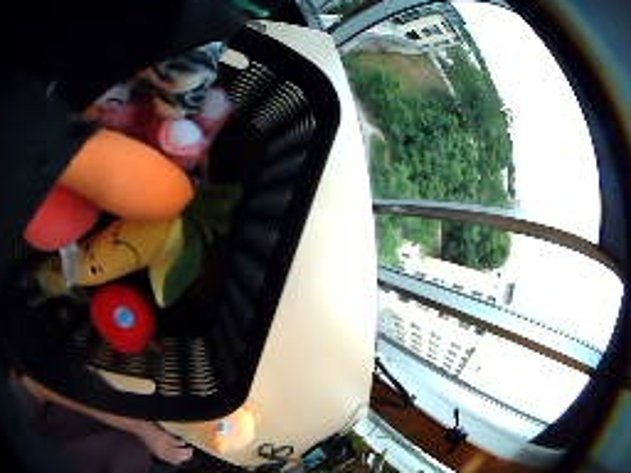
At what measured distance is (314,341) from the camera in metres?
0.390

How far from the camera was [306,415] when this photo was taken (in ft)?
1.428

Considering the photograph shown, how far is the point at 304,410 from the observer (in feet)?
1.382

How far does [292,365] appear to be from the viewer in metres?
0.362

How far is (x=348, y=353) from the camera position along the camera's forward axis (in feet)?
1.599

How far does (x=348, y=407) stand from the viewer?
57.7cm

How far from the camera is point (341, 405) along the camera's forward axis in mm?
540
